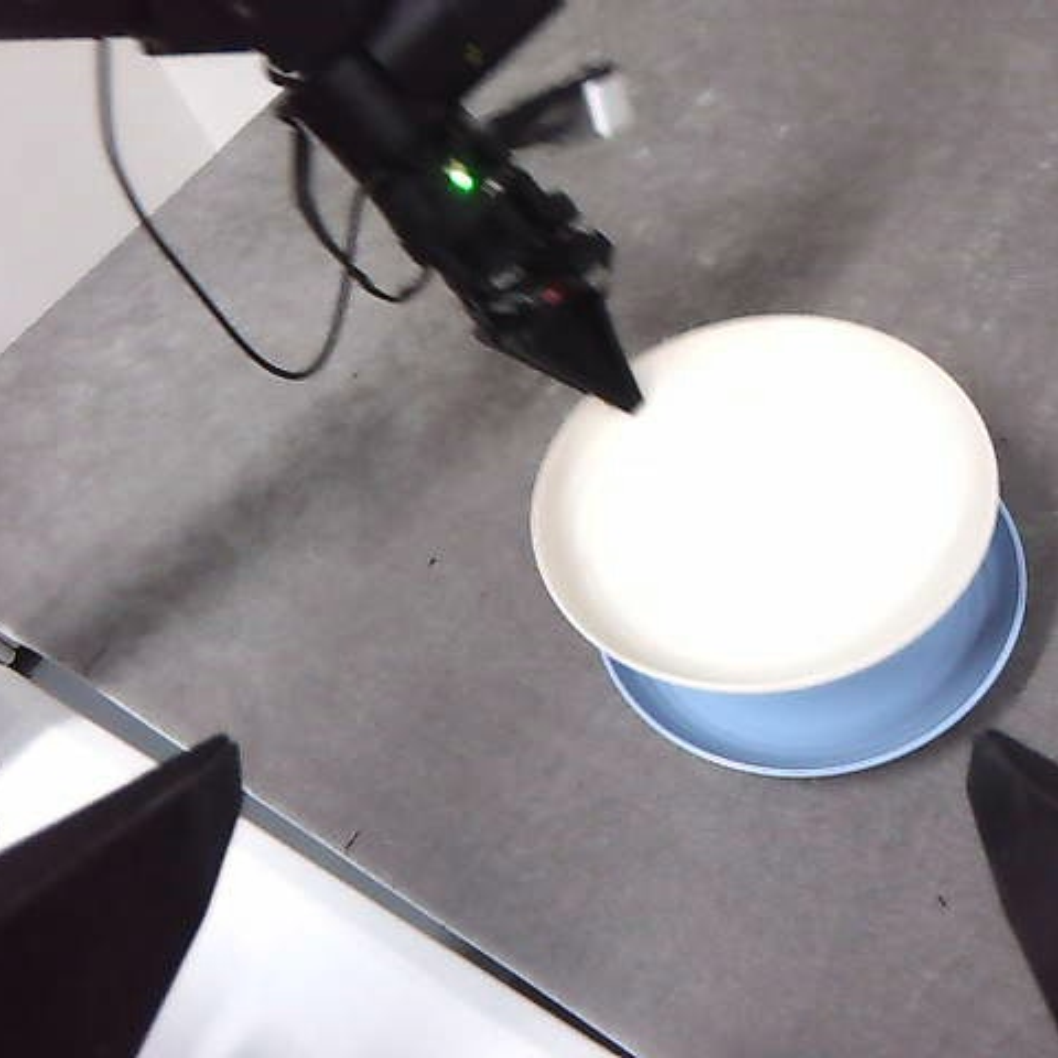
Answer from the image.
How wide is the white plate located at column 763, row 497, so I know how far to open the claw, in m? Roughly 0.195 meters.
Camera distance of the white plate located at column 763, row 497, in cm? Roughly 44.1 centimeters.
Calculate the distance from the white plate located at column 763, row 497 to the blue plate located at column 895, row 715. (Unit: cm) I get 11.2 centimeters.
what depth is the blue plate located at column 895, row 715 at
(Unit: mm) I'd say 436 millimeters.
